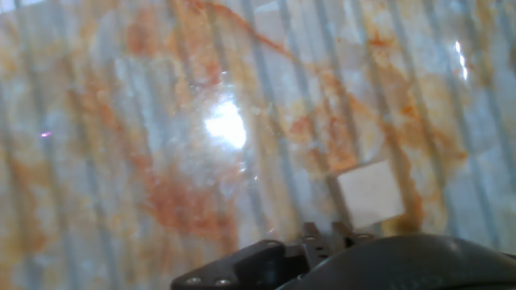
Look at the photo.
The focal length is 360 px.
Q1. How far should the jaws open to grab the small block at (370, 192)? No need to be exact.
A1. ~6 cm

